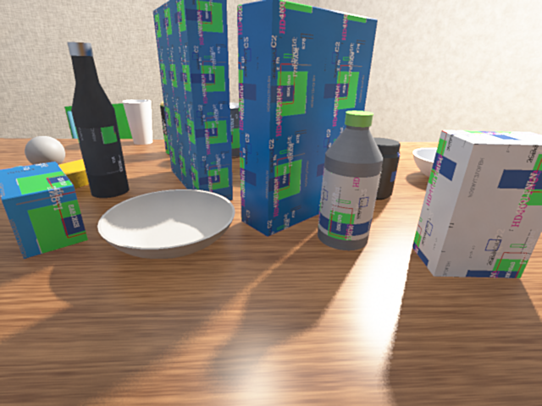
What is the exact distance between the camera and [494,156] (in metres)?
0.279

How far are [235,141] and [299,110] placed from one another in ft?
1.206

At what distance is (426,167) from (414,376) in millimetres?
470

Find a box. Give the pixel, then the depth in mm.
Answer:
(482, 205), 300 mm

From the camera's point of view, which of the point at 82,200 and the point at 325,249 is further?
the point at 82,200

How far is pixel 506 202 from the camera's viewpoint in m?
0.299

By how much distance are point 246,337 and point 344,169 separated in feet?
0.659

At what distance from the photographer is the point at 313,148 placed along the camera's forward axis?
1.342 feet

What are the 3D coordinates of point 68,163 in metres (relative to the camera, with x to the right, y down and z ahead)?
(-0.382, -0.074, 0.574)

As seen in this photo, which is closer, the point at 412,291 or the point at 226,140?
the point at 412,291

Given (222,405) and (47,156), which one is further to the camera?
(47,156)

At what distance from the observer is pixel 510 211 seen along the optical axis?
0.992ft

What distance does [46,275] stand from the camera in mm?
324

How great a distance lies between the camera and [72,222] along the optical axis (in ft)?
1.210

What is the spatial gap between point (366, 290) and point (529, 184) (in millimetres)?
185

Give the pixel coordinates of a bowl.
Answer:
(167, 223)

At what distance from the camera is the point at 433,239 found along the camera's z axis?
33.9 cm

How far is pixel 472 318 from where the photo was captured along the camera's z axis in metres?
0.282

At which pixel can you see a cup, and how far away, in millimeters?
[139, 120], 803 millimeters

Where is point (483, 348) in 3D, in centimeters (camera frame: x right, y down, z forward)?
(17.6, 12.1, 25.2)
